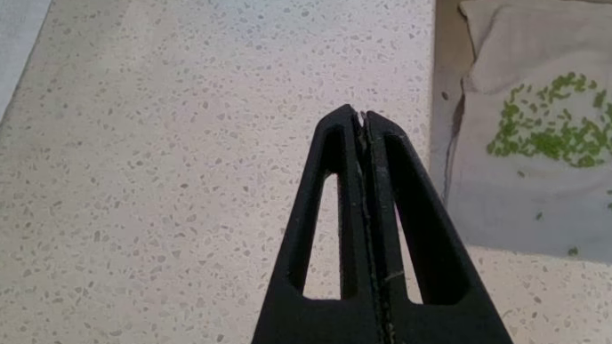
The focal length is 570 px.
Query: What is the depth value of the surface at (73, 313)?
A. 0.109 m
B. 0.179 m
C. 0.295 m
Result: C
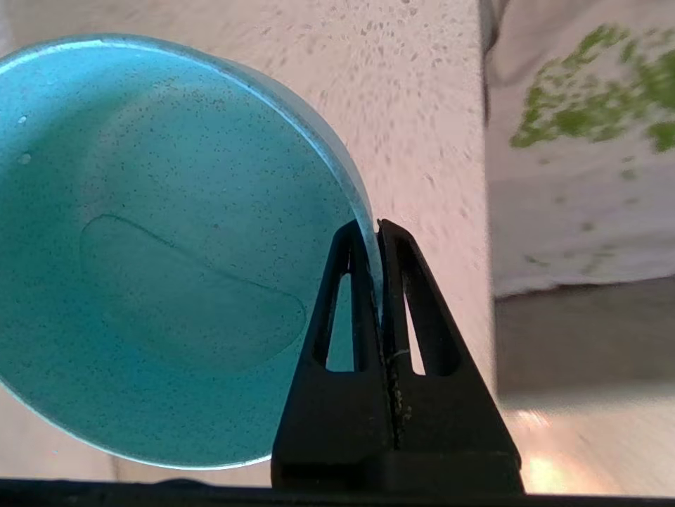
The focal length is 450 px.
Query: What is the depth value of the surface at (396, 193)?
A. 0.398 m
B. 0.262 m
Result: B
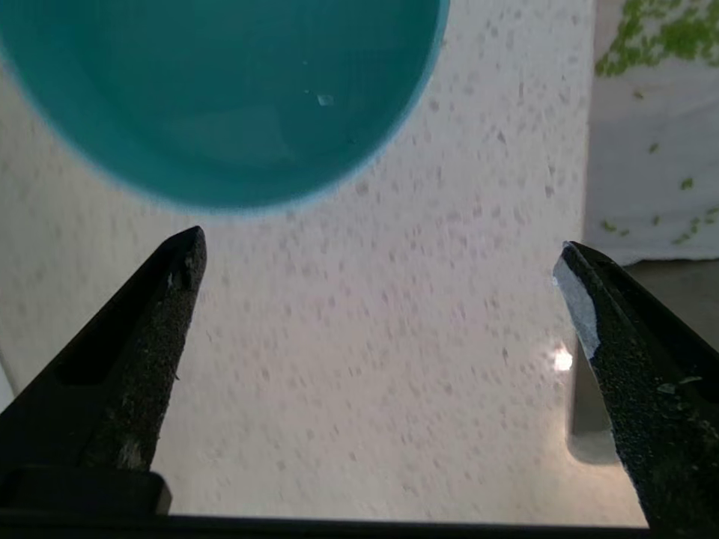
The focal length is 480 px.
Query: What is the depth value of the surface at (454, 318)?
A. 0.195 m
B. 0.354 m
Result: A
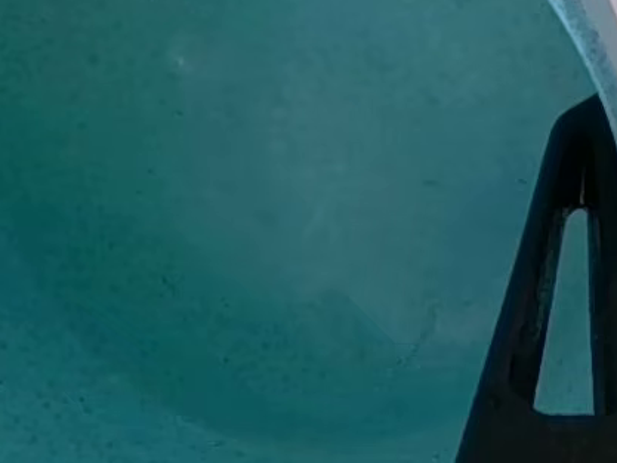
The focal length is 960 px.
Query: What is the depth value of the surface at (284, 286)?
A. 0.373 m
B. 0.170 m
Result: B
